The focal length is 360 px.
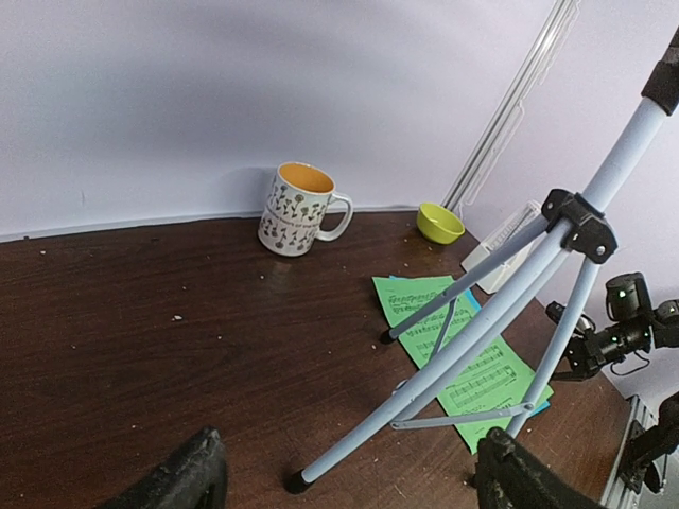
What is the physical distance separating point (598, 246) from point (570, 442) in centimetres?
44.5

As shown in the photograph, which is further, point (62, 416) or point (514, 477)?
point (62, 416)

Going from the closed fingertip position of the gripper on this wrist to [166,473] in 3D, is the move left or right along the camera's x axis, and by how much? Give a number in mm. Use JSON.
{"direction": "left", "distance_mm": 43}

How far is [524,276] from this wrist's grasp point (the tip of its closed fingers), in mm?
161

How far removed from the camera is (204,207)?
0.545m

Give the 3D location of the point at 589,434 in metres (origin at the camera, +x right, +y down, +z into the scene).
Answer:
(0.423, 0.296, 0.483)

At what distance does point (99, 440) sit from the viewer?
24.0 cm

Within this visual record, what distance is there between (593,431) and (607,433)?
0.051 metres

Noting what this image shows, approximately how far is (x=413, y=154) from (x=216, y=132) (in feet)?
1.462

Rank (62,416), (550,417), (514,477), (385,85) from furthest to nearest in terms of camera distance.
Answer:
(385,85)
(550,417)
(62,416)
(514,477)

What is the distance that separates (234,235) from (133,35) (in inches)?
12.75

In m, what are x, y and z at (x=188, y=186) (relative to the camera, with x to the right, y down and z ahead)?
(-0.245, -0.121, 0.499)

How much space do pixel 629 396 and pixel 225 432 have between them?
0.891 m

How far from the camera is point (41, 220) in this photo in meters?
0.373

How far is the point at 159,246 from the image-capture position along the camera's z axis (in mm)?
445

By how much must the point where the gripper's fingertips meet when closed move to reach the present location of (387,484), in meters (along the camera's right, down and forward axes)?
(0.039, 0.174, 0.231)

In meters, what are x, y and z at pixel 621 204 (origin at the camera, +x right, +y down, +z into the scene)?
(0.619, -0.140, 0.644)

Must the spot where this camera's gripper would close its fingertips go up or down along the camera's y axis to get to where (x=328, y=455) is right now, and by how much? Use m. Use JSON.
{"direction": "down", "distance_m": 0.102}

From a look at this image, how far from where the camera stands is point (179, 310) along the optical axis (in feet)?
1.272

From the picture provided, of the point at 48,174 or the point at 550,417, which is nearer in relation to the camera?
the point at 48,174

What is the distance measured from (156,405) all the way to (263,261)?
0.264m

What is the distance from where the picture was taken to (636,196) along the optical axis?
2.008 feet

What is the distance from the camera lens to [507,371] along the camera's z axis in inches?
20.90

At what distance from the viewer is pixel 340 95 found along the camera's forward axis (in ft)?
1.791

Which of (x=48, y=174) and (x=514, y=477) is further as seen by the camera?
(x=48, y=174)

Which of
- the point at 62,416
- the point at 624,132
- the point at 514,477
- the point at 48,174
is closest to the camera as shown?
the point at 514,477

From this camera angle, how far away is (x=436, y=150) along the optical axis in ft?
2.609
